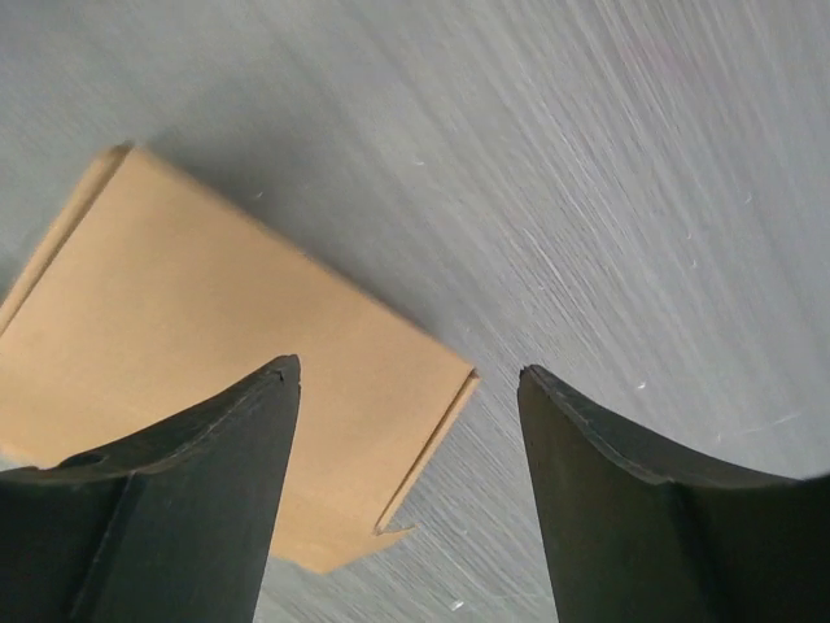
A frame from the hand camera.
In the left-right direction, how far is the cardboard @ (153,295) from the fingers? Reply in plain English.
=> Looks like 97 mm left.
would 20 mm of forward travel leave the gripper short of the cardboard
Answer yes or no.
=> Yes
